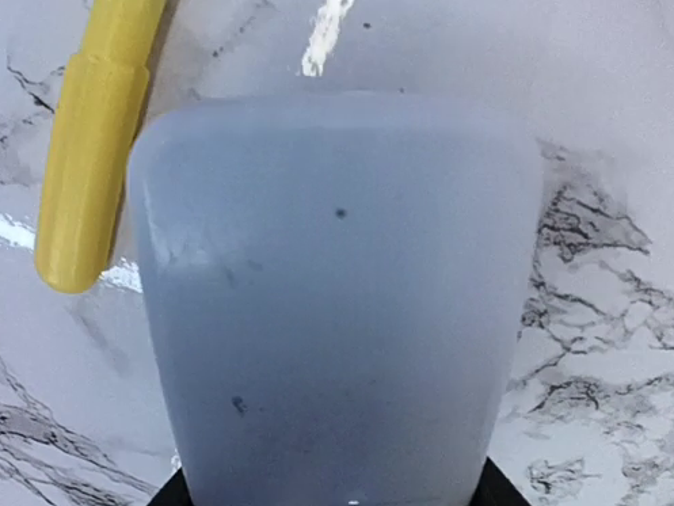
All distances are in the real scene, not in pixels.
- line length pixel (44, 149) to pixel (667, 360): 20 cm
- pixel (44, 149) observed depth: 10 cm
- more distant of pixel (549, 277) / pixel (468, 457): pixel (549, 277)
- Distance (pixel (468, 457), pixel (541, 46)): 9 cm
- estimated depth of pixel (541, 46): 10 cm
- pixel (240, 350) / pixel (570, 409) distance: 12 cm
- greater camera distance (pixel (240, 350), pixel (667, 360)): pixel (667, 360)
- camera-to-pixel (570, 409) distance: 13 cm
